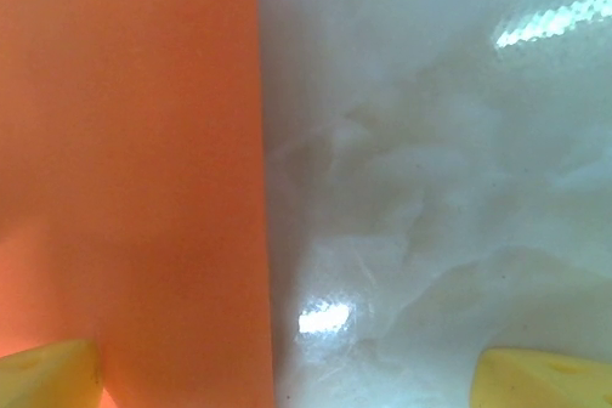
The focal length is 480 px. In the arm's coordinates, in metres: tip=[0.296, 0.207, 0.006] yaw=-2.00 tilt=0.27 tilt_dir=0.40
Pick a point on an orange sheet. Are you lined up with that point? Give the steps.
Orange sheet: at (83, 158)
Going straight down, the gripper lands at: (298, 354)
Gap right in the picture ~ -0.039 m
Gap up in the picture ~ 0.039 m
Picture right, in the arm's axes = (cos(yaw), sin(yaw)) = (cos(-2.00), sin(-2.00)) = (-0.416, -0.909)
Picture up, in the arm's axes = (-sin(yaw), cos(yaw)) = (0.909, -0.416)
Move = gap right * picture right + gap up * picture up = -0.039 * (-0.416, -0.909) + 0.039 * (0.909, -0.416) = (0.052, 0.019) m
Target = tip + move = (0.296, 0.207) + (0.052, 0.019) = (0.348, 0.226) m
Length of the move = sqrt(0.052**2 + 0.019**2) = 0.055 m
Lined up (within 0.02 m)? 0.055 >= 0.02, so no
